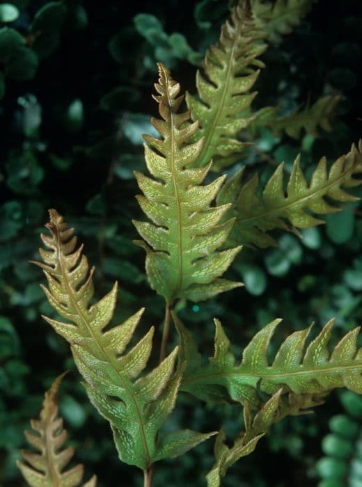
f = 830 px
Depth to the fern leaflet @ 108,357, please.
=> around 372 mm
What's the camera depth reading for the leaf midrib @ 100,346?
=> around 370 mm
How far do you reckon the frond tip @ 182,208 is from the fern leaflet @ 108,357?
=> around 77 mm
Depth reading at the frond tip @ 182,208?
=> around 389 mm
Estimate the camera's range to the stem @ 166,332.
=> around 419 mm
